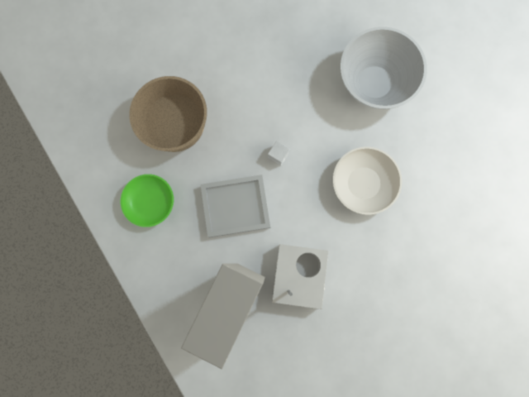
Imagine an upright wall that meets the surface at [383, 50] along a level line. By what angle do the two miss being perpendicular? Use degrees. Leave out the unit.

55

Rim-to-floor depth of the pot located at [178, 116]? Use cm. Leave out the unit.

4.2

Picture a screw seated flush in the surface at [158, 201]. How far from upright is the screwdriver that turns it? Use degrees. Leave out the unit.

0

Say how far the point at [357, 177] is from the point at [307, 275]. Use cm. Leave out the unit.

17.6

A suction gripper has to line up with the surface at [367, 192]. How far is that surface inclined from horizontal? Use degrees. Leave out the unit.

0

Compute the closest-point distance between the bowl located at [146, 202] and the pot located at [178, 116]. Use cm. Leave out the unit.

4.0

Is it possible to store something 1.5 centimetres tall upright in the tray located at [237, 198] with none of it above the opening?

No.

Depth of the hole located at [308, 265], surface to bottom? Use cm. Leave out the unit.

3.0

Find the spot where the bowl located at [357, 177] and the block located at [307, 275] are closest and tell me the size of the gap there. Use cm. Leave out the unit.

7.2

